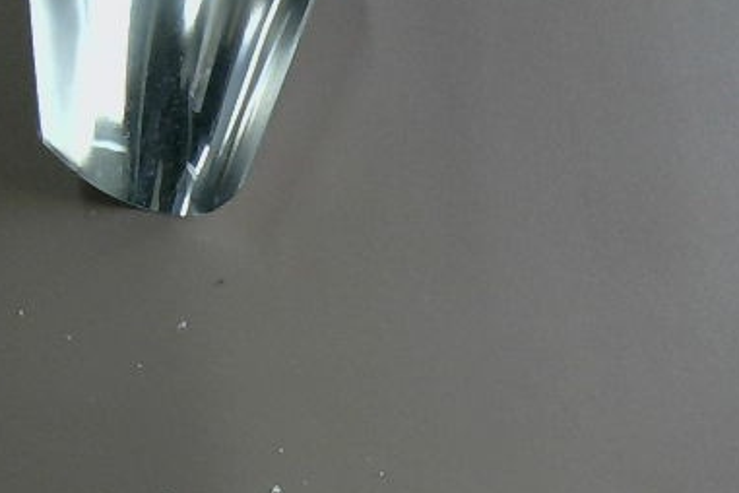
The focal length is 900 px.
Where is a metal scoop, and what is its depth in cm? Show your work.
Pixel: (171, 47)
Endpoints: (33, 64), (291, 64)
Span in pixels = 291 - 33 = 258 px
Physical span ≈ 8.2 cm
Depth = focal length × physical span / span in pixels = 900 × 8.2 / 258 = 28.6 cm
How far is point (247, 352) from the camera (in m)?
0.322
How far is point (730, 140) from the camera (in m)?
0.329
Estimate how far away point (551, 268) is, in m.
0.327
